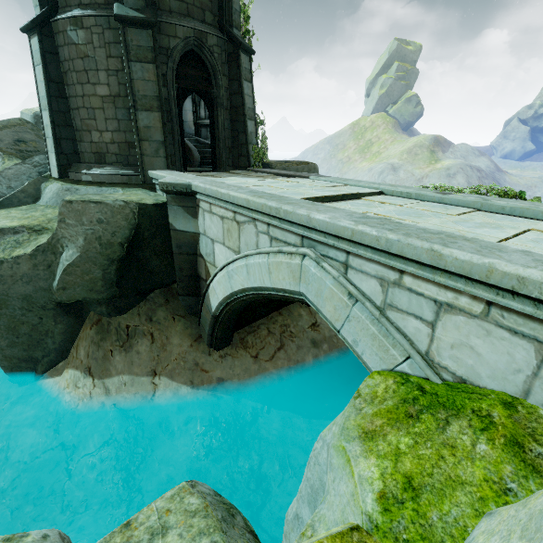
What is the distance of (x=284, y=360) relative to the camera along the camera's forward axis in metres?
8.65

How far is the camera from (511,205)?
4.93 metres

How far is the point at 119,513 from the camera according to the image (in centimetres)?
562

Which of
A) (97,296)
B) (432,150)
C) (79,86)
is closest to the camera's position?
(97,296)

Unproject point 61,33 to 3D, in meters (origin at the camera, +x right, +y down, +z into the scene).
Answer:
(-6.08, -6.87, 8.94)

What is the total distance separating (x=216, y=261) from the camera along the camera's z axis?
269 inches

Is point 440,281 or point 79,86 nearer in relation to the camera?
point 440,281

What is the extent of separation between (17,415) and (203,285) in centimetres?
582

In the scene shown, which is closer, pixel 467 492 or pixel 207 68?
pixel 467 492

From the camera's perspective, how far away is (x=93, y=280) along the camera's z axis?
7516 millimetres

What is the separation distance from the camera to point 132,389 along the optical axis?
7615 millimetres

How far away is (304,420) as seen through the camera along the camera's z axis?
7.67 m

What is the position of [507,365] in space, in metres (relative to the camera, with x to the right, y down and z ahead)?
(2.00, 0.80, 2.45)

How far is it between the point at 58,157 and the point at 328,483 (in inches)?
463

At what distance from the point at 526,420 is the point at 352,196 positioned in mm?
4832

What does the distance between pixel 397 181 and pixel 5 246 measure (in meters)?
42.9

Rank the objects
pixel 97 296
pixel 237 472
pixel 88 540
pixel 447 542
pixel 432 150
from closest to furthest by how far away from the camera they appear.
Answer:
pixel 447 542 < pixel 88 540 < pixel 237 472 < pixel 97 296 < pixel 432 150

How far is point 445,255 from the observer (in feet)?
8.45

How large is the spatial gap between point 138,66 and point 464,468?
10.9 metres

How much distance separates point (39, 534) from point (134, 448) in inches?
184

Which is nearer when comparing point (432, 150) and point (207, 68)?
point (207, 68)

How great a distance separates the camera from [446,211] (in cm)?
510

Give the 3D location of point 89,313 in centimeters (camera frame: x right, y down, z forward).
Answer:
(-488, 115, 801)
